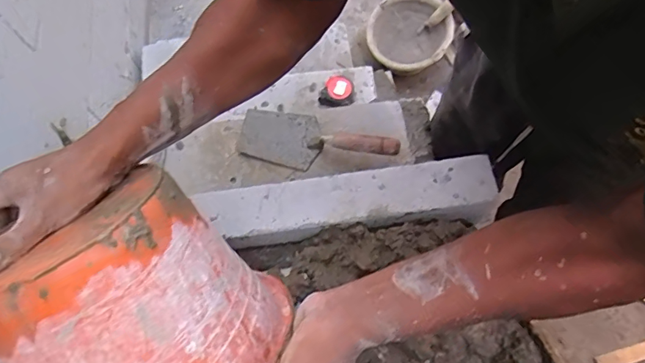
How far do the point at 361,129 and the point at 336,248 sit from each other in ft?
1.049

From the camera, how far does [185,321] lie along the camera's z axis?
0.373 metres

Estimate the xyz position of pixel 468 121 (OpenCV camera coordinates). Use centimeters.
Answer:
(23.6, -9.8, 77.0)

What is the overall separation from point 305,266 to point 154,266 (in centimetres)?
33.7

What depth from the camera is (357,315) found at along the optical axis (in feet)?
1.304

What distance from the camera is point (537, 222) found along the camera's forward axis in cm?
40.0

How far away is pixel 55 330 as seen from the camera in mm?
331

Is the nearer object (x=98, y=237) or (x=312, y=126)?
(x=98, y=237)

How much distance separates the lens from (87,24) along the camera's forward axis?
125.0 cm

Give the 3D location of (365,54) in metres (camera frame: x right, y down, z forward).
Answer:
(0.139, -0.409, 1.533)

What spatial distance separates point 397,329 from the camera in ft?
1.283

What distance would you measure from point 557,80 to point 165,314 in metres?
0.457

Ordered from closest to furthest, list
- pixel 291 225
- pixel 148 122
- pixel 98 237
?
pixel 98 237 < pixel 148 122 < pixel 291 225

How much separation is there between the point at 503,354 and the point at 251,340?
391 millimetres

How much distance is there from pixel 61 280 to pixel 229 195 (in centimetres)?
39.1

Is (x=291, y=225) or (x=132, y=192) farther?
(x=291, y=225)

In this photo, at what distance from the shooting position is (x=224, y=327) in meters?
0.401

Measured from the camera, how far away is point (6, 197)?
41.5 cm

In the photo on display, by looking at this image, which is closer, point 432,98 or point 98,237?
point 98,237

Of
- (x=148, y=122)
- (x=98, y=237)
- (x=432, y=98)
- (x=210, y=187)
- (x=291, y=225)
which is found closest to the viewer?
(x=98, y=237)

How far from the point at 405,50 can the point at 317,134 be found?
82.7cm

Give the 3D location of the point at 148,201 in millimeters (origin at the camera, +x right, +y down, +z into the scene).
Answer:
(-138, 16, 376)

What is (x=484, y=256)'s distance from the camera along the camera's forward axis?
0.398 m
